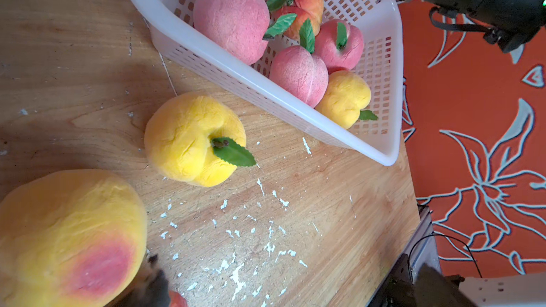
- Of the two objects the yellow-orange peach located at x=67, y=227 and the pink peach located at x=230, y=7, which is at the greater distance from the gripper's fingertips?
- The pink peach.
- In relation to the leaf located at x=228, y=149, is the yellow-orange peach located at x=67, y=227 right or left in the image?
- Left.
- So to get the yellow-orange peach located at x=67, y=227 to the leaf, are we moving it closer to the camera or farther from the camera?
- Farther.
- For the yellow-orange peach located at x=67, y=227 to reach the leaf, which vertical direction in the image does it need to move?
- Up.
